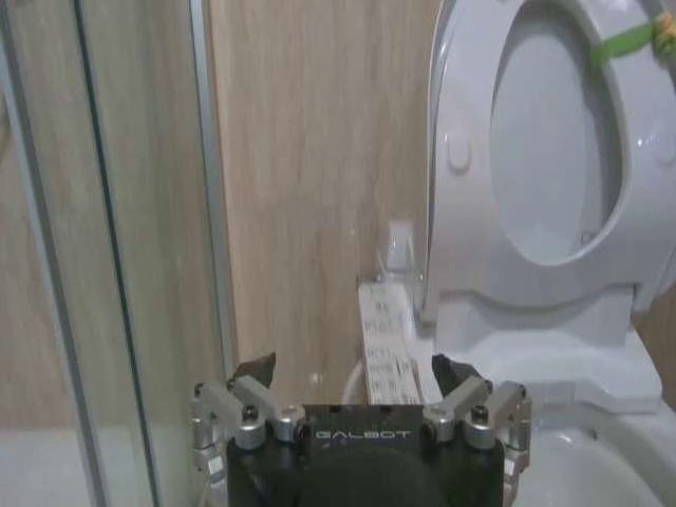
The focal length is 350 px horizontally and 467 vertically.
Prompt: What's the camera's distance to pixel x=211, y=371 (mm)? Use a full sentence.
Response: From where the picture was taken, pixel x=211, y=371 is about 802 millimetres away.

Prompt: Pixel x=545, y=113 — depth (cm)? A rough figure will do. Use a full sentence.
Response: Pixel x=545, y=113 lies at roughly 55 centimetres from the camera.

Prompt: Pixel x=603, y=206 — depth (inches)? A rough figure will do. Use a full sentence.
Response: The distance from the camera to pixel x=603, y=206 is 22 inches.

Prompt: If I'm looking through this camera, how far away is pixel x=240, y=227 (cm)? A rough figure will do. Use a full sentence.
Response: Measured from the camera, pixel x=240, y=227 is 80 centimetres away.

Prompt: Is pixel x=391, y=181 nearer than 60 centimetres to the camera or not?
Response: no

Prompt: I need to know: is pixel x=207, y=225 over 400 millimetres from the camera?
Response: yes

